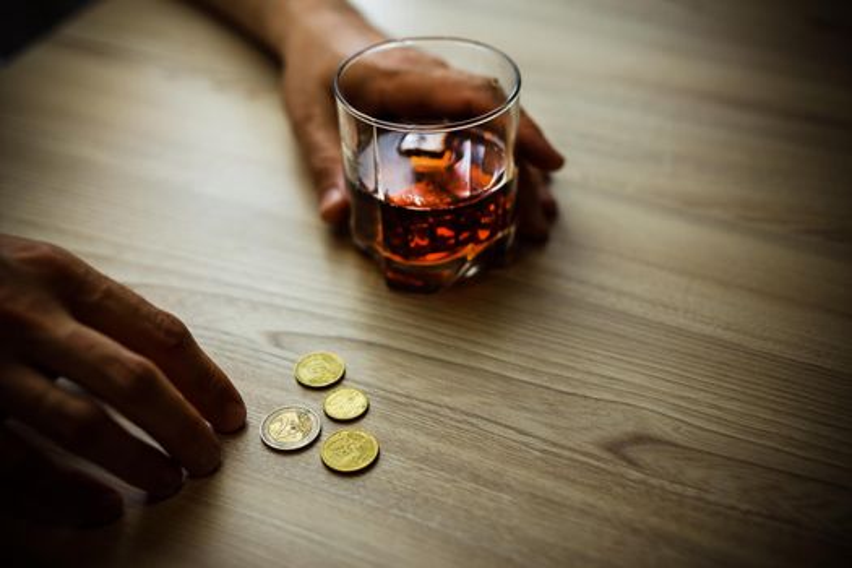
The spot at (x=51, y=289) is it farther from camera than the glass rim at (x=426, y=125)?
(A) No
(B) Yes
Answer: A
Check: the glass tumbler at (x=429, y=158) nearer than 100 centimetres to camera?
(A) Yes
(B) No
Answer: A
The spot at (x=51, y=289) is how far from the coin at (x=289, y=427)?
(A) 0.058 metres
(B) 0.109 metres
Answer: B
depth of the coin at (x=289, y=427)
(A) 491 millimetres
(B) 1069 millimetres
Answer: A
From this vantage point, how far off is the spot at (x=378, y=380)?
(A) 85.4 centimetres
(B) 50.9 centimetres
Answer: B
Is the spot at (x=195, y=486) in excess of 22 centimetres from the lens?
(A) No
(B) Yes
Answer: B
